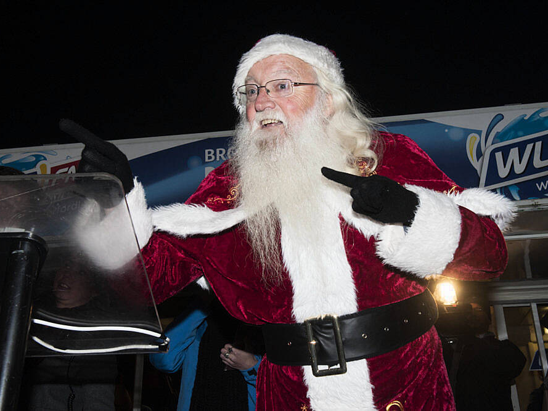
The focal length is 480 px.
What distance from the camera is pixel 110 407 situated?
2616mm

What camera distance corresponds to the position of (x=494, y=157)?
3426 mm

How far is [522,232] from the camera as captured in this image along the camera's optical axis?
3996 millimetres

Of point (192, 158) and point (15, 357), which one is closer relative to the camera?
point (15, 357)

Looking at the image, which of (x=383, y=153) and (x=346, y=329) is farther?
(x=383, y=153)

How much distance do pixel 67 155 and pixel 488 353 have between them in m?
3.58

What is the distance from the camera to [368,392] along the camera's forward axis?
1512 mm

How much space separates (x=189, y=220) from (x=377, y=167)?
0.74 meters

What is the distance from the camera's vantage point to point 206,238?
1.91m

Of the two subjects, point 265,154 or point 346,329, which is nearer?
point 346,329

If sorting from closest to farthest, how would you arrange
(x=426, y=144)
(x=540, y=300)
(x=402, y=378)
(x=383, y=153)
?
(x=402, y=378)
(x=383, y=153)
(x=426, y=144)
(x=540, y=300)

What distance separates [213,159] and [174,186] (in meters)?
0.37

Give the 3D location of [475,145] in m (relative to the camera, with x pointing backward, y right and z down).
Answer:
(-3.46, 1.47, -0.44)

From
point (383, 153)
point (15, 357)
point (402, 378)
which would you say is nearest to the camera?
point (15, 357)

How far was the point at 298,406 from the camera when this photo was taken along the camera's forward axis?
64.0 inches

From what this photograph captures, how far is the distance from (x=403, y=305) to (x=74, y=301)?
1044 millimetres

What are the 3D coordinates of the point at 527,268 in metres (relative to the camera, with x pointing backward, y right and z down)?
(-4.51, 2.43, 0.60)

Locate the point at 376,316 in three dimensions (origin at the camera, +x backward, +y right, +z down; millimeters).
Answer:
(-1563, 336, 364)

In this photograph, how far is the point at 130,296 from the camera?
111cm

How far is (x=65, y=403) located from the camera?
2.52m

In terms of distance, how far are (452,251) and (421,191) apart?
0.20 meters

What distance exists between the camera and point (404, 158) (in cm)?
180

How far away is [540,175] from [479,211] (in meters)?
2.21
